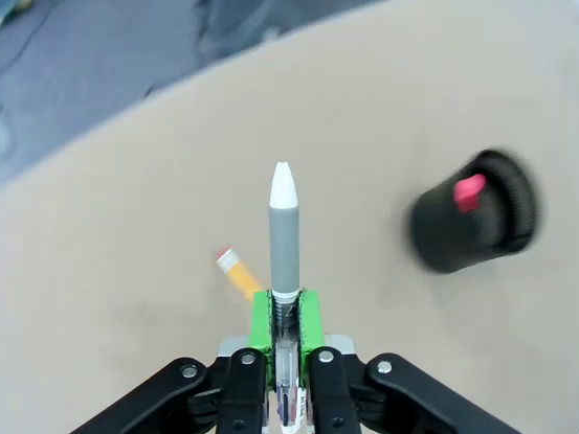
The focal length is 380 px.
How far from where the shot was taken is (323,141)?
34.4 cm

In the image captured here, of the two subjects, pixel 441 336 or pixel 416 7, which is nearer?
pixel 441 336

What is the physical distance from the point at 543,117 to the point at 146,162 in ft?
1.52

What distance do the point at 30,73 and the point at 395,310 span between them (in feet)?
5.31

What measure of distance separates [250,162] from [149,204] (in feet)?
0.32

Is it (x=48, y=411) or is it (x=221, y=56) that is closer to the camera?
(x=48, y=411)

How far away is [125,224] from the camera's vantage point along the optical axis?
30.5 cm

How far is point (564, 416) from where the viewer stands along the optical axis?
0.30 m

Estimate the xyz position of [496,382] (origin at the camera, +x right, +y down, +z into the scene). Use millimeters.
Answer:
(204, 161, 308)

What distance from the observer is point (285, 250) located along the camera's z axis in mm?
126

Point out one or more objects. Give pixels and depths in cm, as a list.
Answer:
- grey pen (284, 230): 12.4 cm

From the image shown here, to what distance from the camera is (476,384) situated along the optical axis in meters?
0.30

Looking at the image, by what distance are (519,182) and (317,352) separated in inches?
9.31

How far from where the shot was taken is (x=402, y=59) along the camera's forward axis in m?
0.38

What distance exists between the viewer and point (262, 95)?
34.8 centimetres

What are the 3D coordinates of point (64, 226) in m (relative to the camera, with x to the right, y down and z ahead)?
(-0.200, 0.009, 0.297)

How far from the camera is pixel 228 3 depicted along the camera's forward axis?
41.95 inches

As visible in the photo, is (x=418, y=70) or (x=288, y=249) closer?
(x=288, y=249)
